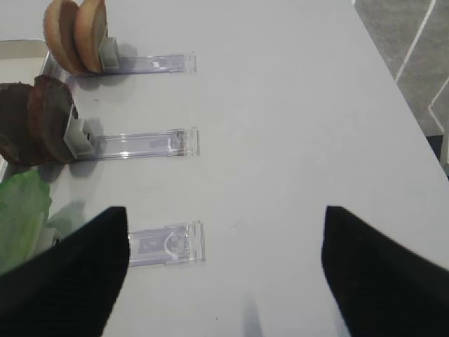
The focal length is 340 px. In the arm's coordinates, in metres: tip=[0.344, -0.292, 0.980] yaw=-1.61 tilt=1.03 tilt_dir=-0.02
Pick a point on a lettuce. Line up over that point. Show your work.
Lettuce: pixel (21, 210)
Going straight down, the gripper lands: below the picture
Gap right in the picture: about -0.164 m
Gap up in the picture: about 0.079 m
Picture right, in the arm's axes = (cos(yaw), sin(yaw)) = (cos(-1.61), sin(-1.61)) = (-0.039, -0.999)
Picture up, in the arm's axes = (-sin(yaw), cos(yaw)) = (0.999, -0.039)
Move = gap right * picture right + gap up * picture up = -0.164 * (-0.039, -0.999) + 0.079 * (0.999, -0.039) = (0.085, 0.161) m
Target = tip + move = (0.344, -0.292) + (0.085, 0.161) = (0.429, -0.131) m
Length of the move = sqrt(0.085^2 + 0.161^2) = 0.182 m
Lined up to begin with (within 0.02 m)? 0.182 >= 0.02, so no
